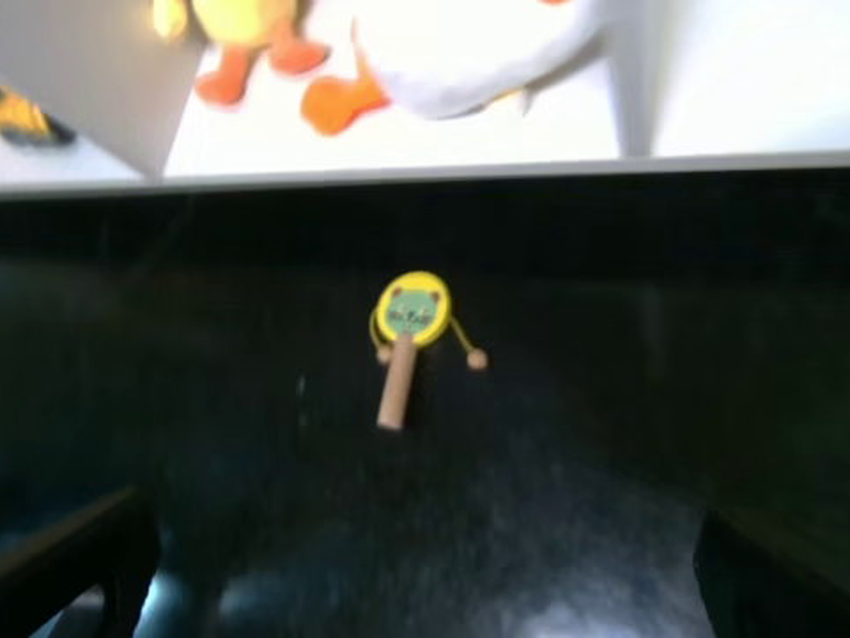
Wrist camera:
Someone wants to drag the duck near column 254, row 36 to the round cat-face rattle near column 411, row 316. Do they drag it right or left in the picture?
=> Right.
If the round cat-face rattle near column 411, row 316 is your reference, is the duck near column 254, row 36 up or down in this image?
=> Up.
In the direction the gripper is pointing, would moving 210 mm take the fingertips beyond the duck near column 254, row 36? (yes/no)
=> No.
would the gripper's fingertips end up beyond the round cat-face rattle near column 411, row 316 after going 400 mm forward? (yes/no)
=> Yes.
